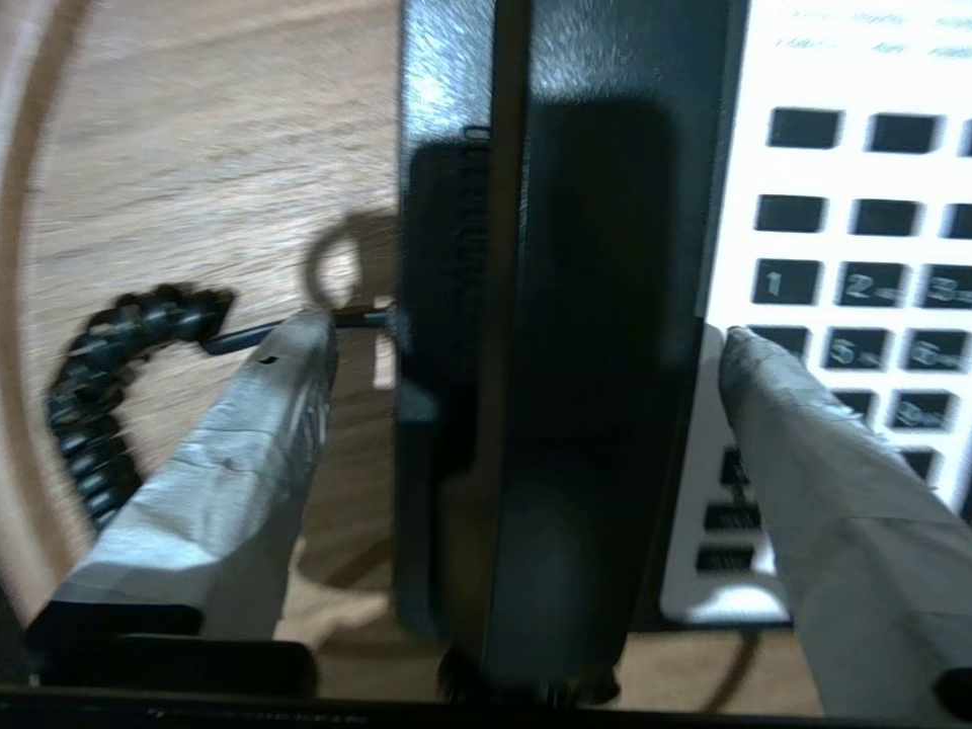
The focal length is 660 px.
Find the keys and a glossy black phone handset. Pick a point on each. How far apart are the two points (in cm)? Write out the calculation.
Keys: at (892, 285), depth ≈ 15.9 cm
Glossy black phone handset: at (586, 354), depth ≈ 11.9 cm
Gap in the image plane ≈ 8.3 cm
Depth gap = 15.9 − 11.9 = 4.0 cm
Distance = √(gap in the image plane² + depth gap²) = √(8.3² + 4.0²) = 9.2 cm
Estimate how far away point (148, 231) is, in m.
0.19
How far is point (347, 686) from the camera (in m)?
0.21
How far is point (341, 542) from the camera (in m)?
0.21
